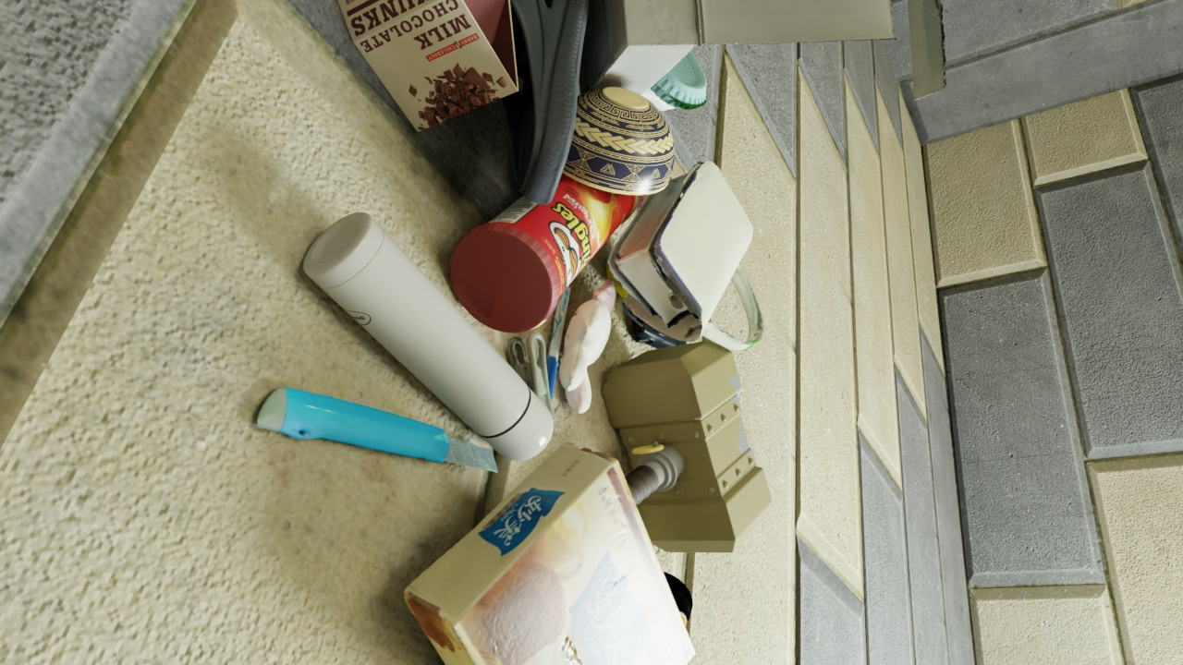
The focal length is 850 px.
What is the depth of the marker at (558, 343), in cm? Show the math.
Opposite edges: (569, 286), (552, 401)
Real size across the line of sight ~ 10.2 cm
Size in pixels = sqrt((569 - 552)**2 + (401 - 286)**2) = 116 px
Depth = focal length * real size / size in pixels = 850 * 10.2 / 116 = 74.7 cm
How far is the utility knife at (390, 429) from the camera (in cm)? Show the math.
Opposite edges: (260, 406), (495, 458)
Real size across the line of sight ~ 15.7 cm
Size in pixels = sqrt((495 - 260)**2 + (458 - 406)**2) = 241 px
Depth = focal length * real size / size in pixels = 850 * 15.7 / 241 = 55.4 cm
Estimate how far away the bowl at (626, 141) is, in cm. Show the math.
Opposite edges: (568, 151), (675, 151)
Real size across the line of sight ~ 9.0 cm
Size in pixels = 675 - 568 = 107 px
Depth = focal length * real size / size in pixels = 850 * 9.0 / 107 = 71.5 cm
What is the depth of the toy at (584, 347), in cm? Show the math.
Opposite edges: (609, 280), (573, 411)
Real size across the line of sight ~ 12.0 cm
Size in pixels = sqrt((609 - 573)**2 + (411 - 280)**2) = 136 px
Depth = focal length * real size / size in pixels = 850 * 12.0 / 136 = 75.0 cm
